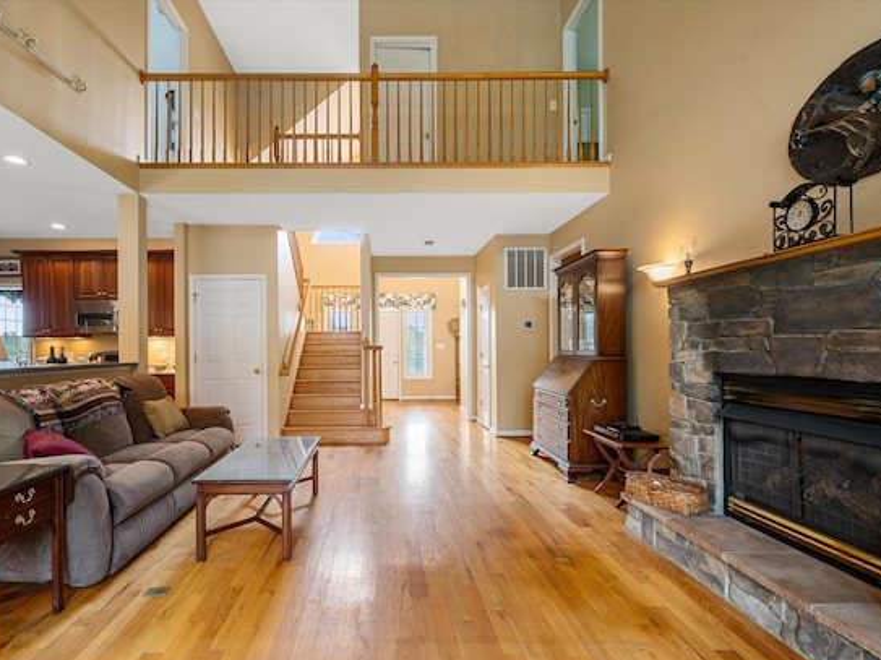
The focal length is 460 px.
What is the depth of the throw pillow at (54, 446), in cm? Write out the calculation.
Opposite edges: (24, 457), (94, 454)
Real size ≈ 39.9 cm
Size in the image = √((94 - 24)² + (457 - 454)²) = 70 px
Depth = focal length · real size / size in the image = 460 · 39.9 / 70 = 262.2 cm
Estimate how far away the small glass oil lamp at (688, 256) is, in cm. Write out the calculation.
Opposite edges: (688, 238), (686, 274)
Real size ≈ 25.0 cm
Size in the image = √((688 - 686)² + (274 - 238)²) = 36 px
Depth = focal length · real size / size in the image = 460 · 25.0 / 36 = 319.4 cm
